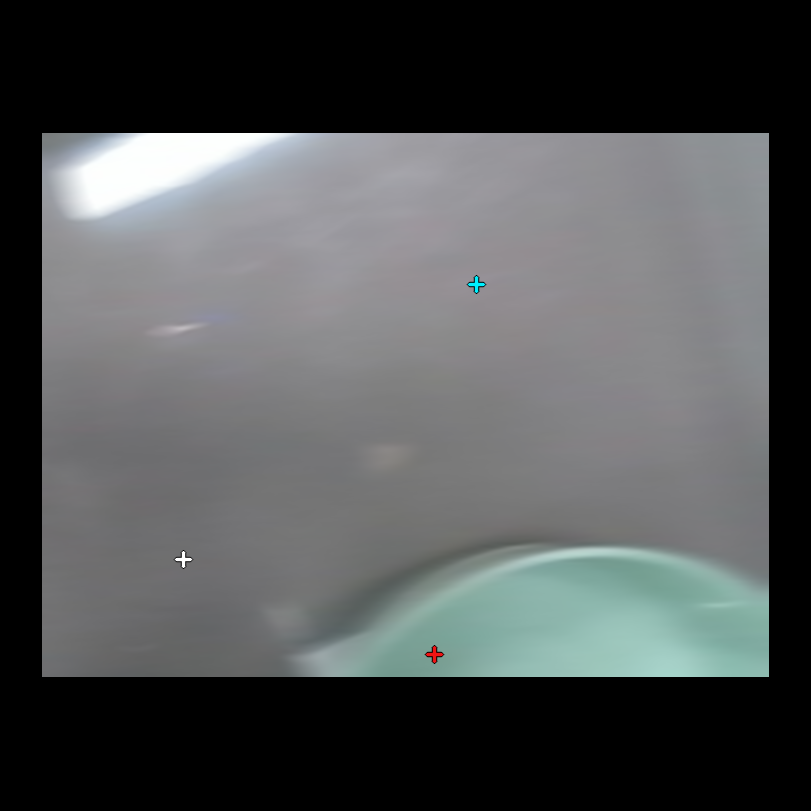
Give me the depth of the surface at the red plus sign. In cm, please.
Approximately 24 cm
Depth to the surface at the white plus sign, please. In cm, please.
Approximately 23 cm
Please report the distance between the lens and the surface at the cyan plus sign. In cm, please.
Approximately 23 cm
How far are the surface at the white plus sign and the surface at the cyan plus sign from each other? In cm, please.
Approximately 9 cm
